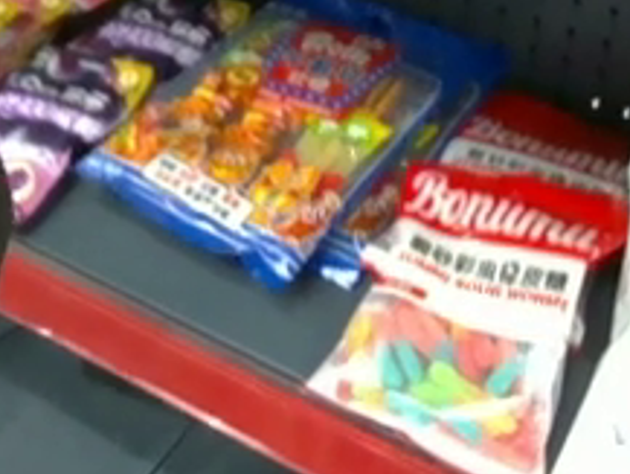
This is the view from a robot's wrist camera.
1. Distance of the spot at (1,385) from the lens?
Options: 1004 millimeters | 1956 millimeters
1004 millimeters
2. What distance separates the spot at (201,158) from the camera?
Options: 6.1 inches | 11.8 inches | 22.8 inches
22.8 inches
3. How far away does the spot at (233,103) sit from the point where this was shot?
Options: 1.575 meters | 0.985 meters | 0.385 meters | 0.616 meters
0.616 meters
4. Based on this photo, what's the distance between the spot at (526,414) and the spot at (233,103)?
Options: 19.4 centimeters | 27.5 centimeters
27.5 centimeters
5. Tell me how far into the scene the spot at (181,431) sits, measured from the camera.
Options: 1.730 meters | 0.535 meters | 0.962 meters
0.962 meters
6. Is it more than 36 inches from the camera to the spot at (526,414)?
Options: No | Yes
No
